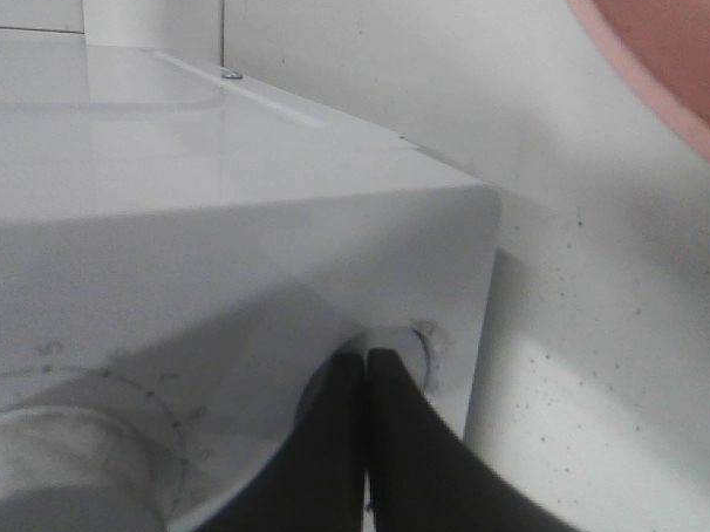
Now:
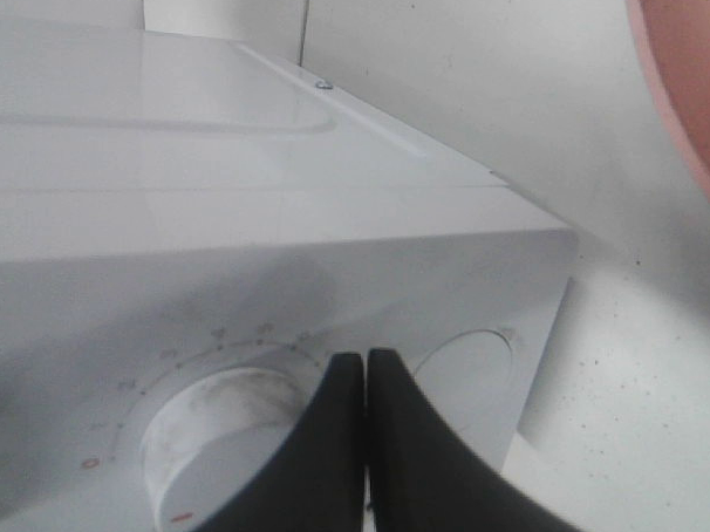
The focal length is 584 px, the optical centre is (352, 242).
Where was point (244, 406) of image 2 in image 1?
[8, 464]
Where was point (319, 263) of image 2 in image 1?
[119, 247]
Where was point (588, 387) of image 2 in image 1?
[542, 388]
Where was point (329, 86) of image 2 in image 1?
[238, 75]
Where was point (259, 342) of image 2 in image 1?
[45, 369]
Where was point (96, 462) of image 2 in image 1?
out of view
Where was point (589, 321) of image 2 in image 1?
[535, 306]
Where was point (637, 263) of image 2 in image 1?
[581, 226]
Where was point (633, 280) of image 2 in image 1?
[578, 248]
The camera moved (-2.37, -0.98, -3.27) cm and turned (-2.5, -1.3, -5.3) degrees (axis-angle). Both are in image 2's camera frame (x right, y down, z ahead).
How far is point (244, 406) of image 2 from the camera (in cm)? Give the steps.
Match in image 1: (8, 464)
Lens distortion: small
Without the rotation = (8, 464) rotated by (2.5, 1.3, 5.3) degrees = (13, 402)
Shift in x = 13 - 244 = -231 px
Pixels from centre = 13 - 352 = -339 px
Depth = (focal length * move right - pixels from centre * move ahead) / shift = (584 * (-2.37) - (-339) * (-3.27)) / (-231) = (-1384.08 - 1108.53) / (-231) = -2492.61 / (-231) = 10.8 cm
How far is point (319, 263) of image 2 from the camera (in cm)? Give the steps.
Match in image 1: (119, 247)
Lens distortion: small
Without the rotation = (119, 247) rotated by (2.5, 1.3, 5.3) degrees = (136, 201)
Shift in x = 136 - 319 = -183 px
Pixels from centre = 136 - 352 = -216 px
Depth = (focal length * move right - pixels from centre * move ahead) / shift = (584 * (-2.37) - (-216) * (-3.27)) / (-183) = (-1384.08 - 706.32) / (-183) = -2090.4 / (-183) = 11.4 cm
